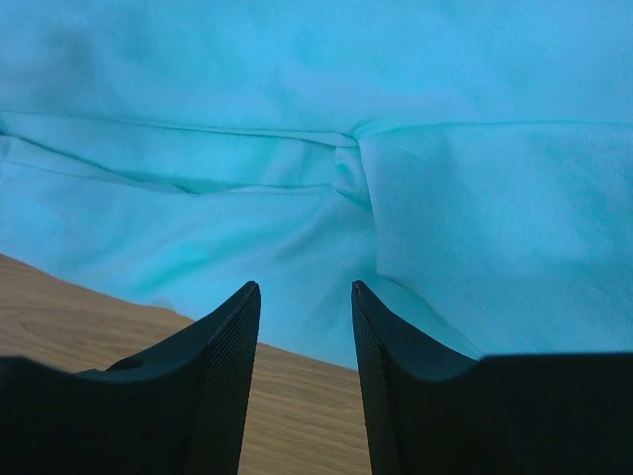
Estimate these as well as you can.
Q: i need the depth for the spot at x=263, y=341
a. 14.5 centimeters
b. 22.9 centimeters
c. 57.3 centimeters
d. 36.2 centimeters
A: b
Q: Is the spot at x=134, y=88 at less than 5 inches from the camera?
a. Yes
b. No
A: b
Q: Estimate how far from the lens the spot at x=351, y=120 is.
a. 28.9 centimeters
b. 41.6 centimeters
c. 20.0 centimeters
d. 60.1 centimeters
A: c
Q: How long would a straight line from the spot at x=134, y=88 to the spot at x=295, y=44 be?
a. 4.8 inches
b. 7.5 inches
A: a
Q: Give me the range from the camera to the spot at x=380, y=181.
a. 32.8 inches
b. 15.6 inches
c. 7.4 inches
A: c
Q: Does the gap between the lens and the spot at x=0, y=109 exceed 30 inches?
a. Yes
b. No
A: b
